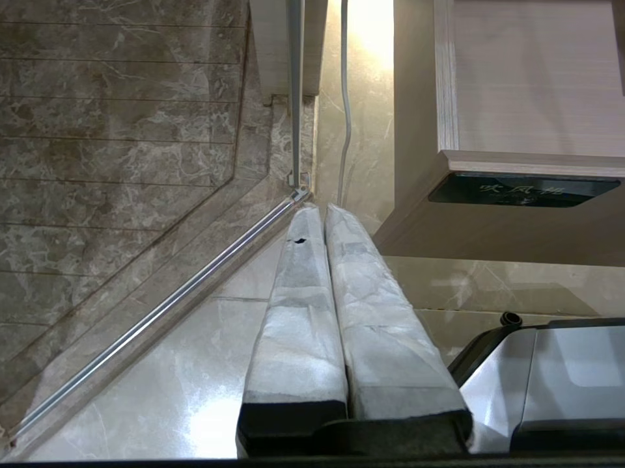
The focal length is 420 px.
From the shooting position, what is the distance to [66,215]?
237 mm

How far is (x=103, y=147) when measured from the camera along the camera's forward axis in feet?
0.81

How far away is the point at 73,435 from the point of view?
0.21 m

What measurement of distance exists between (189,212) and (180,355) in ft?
0.26

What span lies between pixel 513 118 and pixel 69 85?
25.1cm

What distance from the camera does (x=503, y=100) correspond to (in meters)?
0.16

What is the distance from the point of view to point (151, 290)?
228 millimetres

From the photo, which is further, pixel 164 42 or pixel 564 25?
pixel 164 42

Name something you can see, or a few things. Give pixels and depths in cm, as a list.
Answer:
- floor (180,390): 21.8 cm

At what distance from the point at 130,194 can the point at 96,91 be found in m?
0.07

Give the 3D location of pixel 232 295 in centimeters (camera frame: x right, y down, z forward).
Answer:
(-4.4, 3.4, 23.2)

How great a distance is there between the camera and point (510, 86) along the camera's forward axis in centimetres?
16.1

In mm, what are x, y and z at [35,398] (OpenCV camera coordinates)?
(-148, 88, 213)

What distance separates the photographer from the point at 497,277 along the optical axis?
23.5cm

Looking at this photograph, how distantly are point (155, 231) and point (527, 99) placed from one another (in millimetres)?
190

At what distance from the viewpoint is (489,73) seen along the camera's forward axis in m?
0.16

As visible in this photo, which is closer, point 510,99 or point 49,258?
point 510,99

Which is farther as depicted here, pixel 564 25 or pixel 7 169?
pixel 7 169
